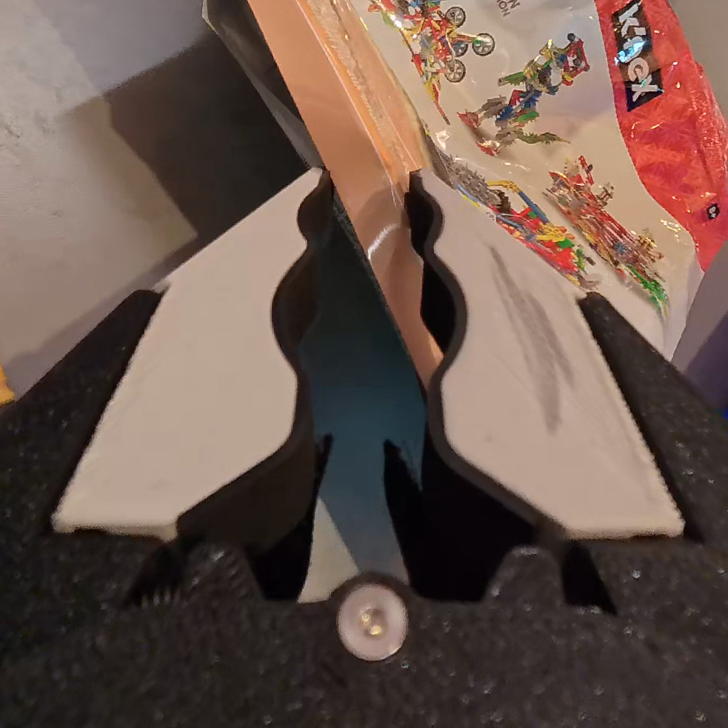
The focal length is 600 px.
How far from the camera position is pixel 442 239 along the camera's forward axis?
106mm

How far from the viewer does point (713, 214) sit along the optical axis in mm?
286

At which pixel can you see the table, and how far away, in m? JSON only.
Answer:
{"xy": [50, 144], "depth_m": 0.173}

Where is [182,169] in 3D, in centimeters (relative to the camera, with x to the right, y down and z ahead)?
(-6.1, -6.8, 19.1)

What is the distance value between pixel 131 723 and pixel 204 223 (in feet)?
0.531

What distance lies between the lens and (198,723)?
53 mm

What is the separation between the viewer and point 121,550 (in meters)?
0.066

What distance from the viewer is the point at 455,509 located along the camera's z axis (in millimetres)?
79

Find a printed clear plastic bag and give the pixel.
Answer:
(475,30)

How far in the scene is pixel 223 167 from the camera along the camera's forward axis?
0.198 metres

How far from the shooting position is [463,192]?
22.3 centimetres

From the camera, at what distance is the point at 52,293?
0.553 ft

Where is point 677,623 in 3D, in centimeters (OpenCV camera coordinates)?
(2.9, 2.2, 6.1)
